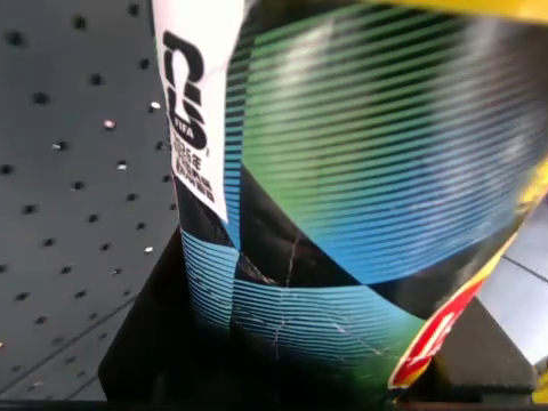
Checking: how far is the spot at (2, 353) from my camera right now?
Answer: 7.9 in
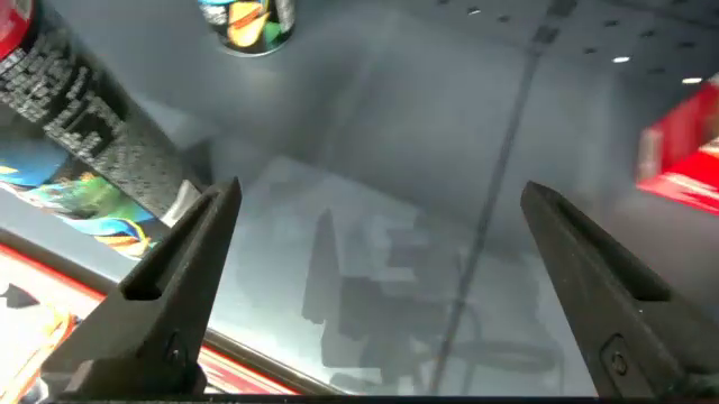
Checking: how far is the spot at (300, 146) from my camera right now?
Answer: 10.9 in
